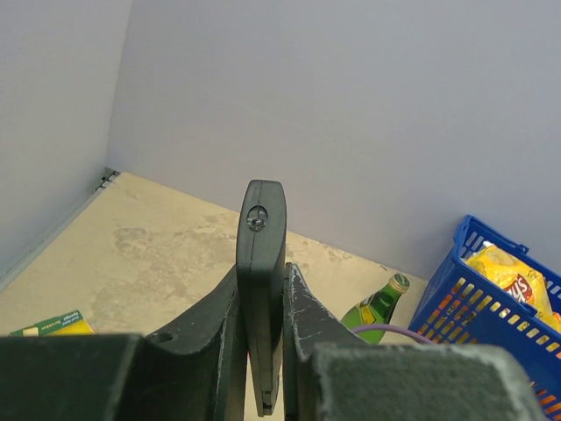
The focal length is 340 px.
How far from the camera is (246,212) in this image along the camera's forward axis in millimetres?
97

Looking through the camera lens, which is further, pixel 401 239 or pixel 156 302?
pixel 401 239

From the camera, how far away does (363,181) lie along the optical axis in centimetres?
75.8

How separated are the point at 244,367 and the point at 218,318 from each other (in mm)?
37

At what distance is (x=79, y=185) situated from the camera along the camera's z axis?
65.4 cm

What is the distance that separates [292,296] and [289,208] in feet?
2.282

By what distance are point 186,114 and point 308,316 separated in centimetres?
67.5

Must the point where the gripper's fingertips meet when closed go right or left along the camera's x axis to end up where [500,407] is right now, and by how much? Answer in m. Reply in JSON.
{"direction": "right", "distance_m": 0.027}

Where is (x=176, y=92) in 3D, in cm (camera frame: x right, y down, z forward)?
(-21.4, -23.6, 66.6)

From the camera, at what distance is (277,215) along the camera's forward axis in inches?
3.83

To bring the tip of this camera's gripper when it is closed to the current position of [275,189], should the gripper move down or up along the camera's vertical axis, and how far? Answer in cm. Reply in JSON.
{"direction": "up", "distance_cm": 3.2}

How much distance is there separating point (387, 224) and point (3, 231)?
0.720 metres

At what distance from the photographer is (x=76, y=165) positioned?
615 millimetres

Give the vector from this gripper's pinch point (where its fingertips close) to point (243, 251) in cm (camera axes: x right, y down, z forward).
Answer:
(-0.3, -1.4, -5.8)

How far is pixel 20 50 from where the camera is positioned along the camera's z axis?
383 mm

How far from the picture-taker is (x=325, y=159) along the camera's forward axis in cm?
73.2

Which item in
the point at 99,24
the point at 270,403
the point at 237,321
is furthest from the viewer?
the point at 99,24

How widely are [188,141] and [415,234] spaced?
570 mm

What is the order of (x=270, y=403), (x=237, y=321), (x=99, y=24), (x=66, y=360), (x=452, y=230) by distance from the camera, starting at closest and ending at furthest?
1. (x=66, y=360)
2. (x=237, y=321)
3. (x=270, y=403)
4. (x=99, y=24)
5. (x=452, y=230)

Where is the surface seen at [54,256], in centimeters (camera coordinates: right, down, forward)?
(-35.2, 6.6, 51.5)

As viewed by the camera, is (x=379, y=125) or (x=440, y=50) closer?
(x=440, y=50)

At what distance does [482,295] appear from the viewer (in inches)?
22.69

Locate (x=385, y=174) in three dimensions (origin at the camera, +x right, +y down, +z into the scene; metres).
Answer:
(0.217, -0.086, 0.747)

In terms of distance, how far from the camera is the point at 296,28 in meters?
0.601

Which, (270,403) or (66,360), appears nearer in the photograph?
(66,360)

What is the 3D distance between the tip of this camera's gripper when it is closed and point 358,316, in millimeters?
420

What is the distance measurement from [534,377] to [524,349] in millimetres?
61
